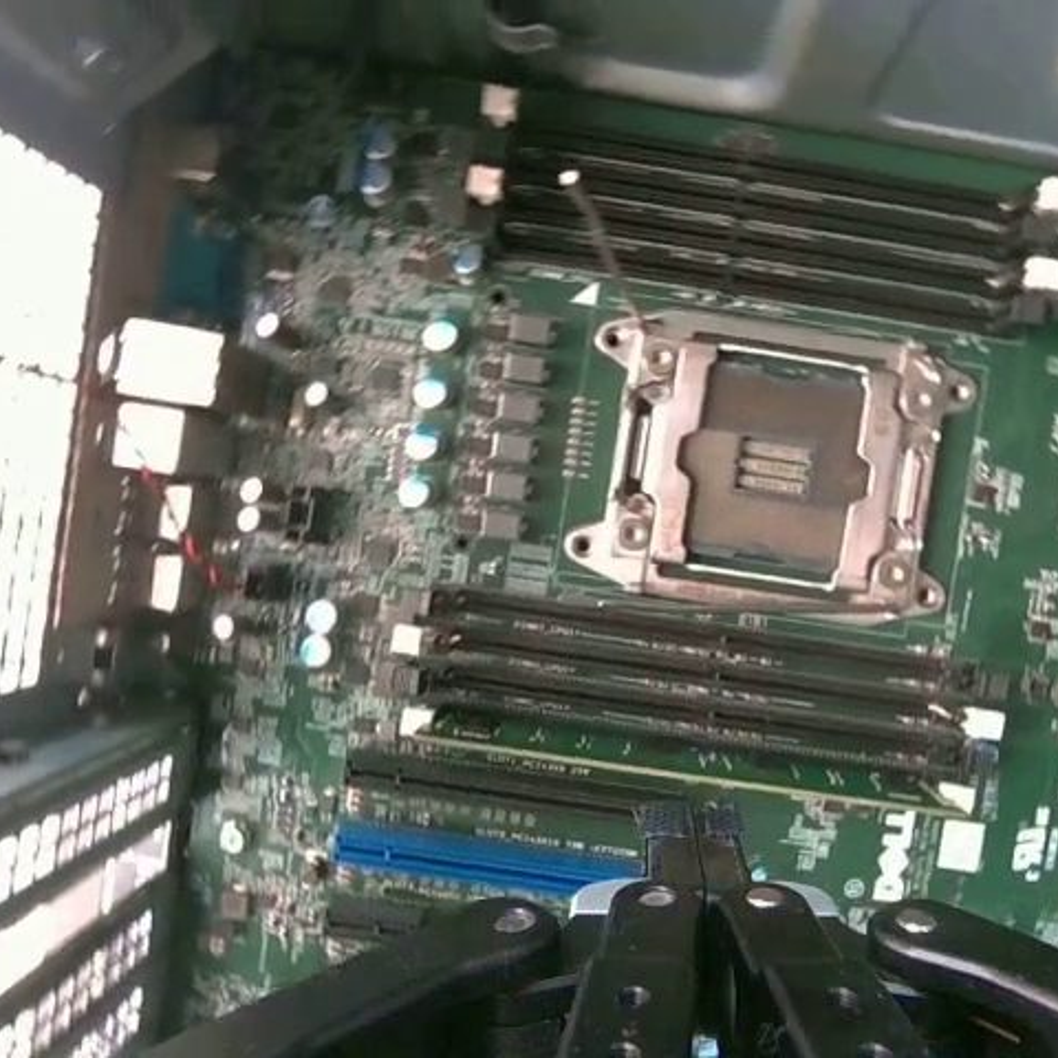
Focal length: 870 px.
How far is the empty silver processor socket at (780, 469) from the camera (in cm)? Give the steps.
True size ≈ 8.4 cm
Opposite edges: (615, 446), (930, 490)
Size in the image = √((930 - 615)² + (490 - 446)²) = 318 px
Depth = focal length · true size / size in the image = 870 · 8.4 / 318 = 23.0 cm
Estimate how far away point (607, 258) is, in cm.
22.7
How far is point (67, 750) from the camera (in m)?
0.187
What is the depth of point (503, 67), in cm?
22.6
